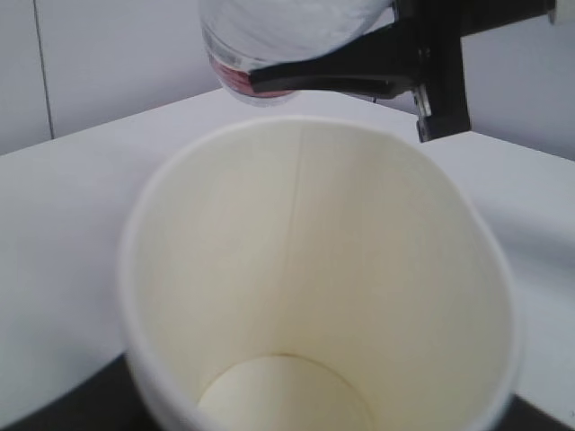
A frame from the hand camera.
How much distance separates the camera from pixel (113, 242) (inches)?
Approximately 11.1in.

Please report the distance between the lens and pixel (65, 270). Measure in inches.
Somewhere near 10.0in.

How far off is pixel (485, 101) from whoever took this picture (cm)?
Looks like 57.2cm.

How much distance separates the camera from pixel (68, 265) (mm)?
257mm or so.

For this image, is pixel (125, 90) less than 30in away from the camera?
Yes

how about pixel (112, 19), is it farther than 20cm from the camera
Yes

